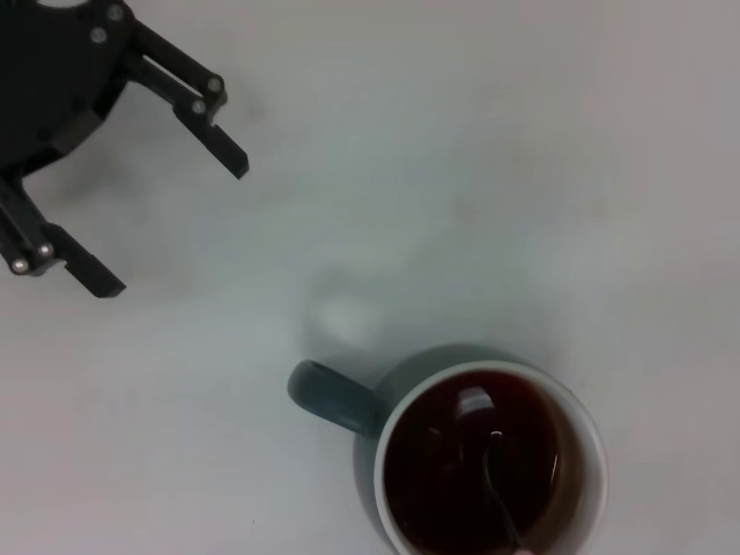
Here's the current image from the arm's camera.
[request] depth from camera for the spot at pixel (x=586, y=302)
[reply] approximately 33.1 centimeters
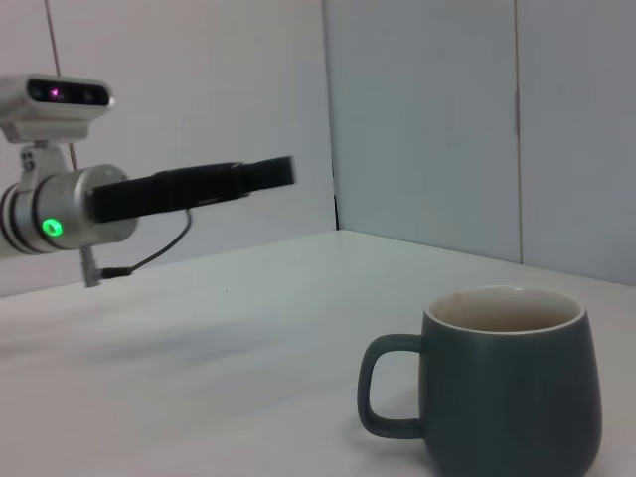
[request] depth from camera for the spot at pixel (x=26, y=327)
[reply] approximately 64.7 centimeters
